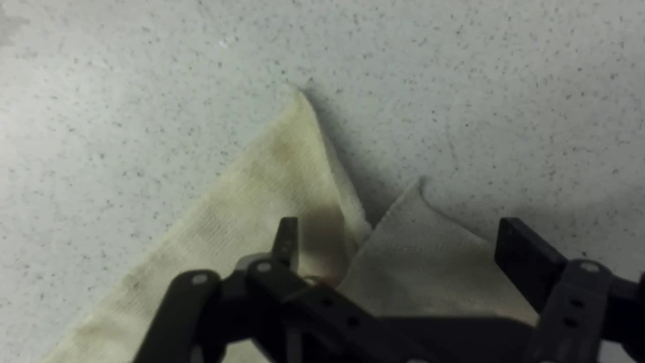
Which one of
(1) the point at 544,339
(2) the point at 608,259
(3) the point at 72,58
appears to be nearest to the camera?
(1) the point at 544,339

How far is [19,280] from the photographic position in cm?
18.6

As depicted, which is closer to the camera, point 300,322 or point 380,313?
point 300,322

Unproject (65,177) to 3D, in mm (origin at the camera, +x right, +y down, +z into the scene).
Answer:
(-121, -2, 173)

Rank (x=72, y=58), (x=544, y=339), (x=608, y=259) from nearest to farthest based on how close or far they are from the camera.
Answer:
(x=544, y=339) < (x=72, y=58) < (x=608, y=259)

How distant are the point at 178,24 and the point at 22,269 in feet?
0.47

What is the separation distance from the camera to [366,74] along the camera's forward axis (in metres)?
0.16

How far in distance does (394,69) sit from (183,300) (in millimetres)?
124

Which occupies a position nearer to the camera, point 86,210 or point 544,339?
point 544,339

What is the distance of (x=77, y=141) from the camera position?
16.9 cm

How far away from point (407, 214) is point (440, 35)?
81 mm

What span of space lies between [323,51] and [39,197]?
0.15 m

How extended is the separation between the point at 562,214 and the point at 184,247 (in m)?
0.18

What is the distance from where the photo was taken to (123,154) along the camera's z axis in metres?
0.17

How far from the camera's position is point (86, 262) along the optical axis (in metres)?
0.18

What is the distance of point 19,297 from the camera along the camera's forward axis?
0.19 metres

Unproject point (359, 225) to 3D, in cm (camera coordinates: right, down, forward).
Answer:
(1.6, 2.0, 17.2)

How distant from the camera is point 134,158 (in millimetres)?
171

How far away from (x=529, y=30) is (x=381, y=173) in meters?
0.09

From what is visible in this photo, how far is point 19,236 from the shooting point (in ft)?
0.59

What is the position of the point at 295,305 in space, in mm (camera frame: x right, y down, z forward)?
(-7, 31, 91)

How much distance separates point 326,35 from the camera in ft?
0.52

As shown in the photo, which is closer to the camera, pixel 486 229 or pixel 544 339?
pixel 544 339
